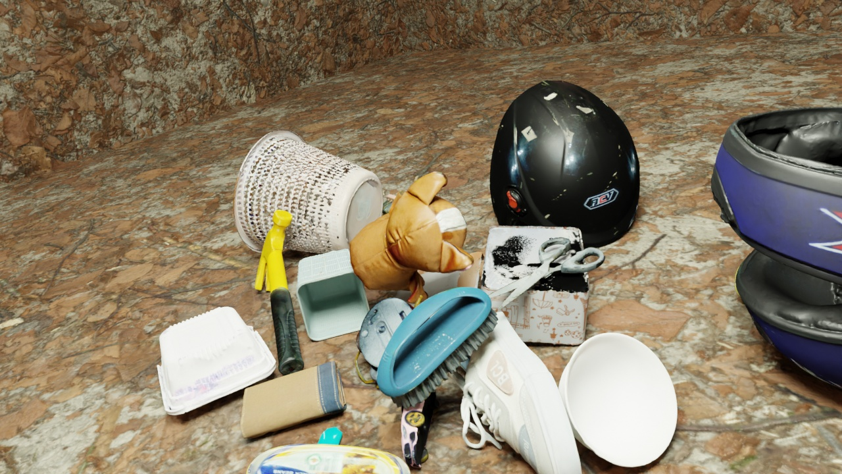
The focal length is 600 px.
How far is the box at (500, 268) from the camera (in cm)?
79.9
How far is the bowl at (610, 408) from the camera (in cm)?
57.5
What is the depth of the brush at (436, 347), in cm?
59.7
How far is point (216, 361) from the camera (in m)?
0.752
